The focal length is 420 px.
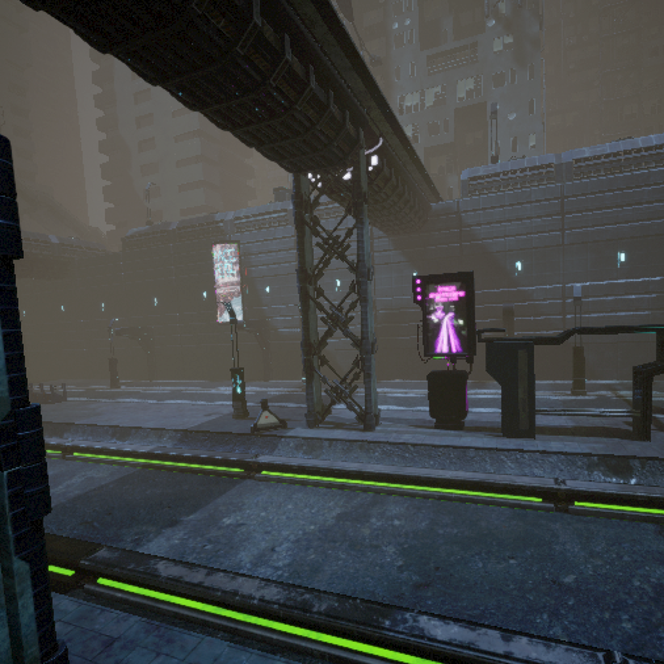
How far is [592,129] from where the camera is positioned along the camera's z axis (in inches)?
2288

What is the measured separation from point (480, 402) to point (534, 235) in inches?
468

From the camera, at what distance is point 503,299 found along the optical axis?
88.4 feet

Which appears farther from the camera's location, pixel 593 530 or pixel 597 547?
pixel 593 530

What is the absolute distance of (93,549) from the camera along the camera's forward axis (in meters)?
9.33

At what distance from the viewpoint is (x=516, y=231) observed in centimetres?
2652

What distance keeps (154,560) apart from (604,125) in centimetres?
7118

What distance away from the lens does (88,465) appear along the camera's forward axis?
1787cm

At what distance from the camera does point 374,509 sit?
474 inches

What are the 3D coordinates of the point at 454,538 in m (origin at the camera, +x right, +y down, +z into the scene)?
(3.07, 5.18, 10.20)

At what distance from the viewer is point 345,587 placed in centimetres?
853

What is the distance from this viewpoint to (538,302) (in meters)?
26.2

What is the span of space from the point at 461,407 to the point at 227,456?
909cm

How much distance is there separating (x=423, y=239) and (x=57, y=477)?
954 inches

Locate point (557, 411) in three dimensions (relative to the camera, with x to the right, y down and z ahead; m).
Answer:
(7.91, 2.82, 14.54)

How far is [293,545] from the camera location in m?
10.3

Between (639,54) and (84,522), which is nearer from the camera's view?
(84,522)

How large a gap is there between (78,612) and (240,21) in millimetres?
11400

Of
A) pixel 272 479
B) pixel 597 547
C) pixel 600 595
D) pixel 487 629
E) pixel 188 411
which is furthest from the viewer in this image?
pixel 188 411

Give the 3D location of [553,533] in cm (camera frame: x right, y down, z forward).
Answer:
(552, 505, 1017)

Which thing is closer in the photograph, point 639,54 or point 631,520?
point 631,520

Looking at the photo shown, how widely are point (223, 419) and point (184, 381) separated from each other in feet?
58.5

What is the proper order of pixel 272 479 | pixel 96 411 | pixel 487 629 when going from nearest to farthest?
pixel 487 629
pixel 272 479
pixel 96 411
